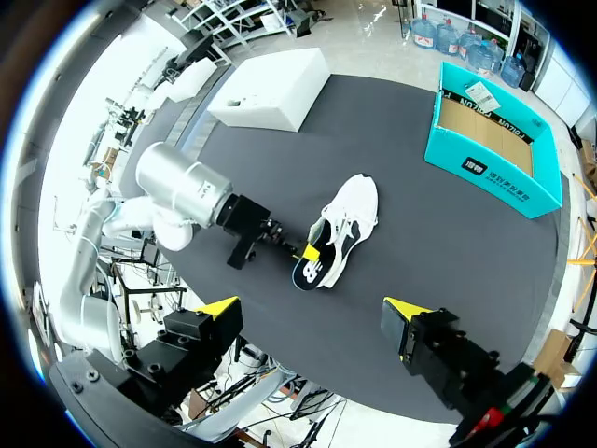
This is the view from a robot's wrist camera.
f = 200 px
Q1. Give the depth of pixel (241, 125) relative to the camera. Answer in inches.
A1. 26.2 inches.

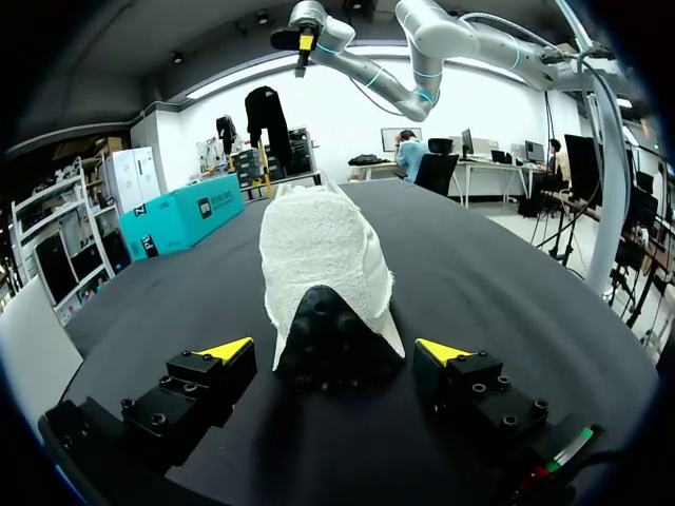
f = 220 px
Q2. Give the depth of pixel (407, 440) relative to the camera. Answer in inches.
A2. 3.4 inches.

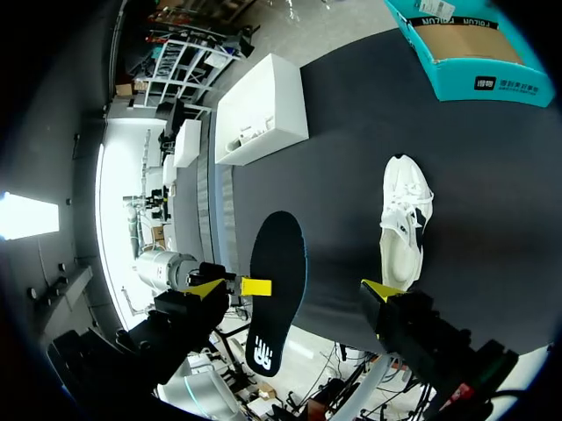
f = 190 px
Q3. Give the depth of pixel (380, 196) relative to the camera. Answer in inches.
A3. 15.9 inches.

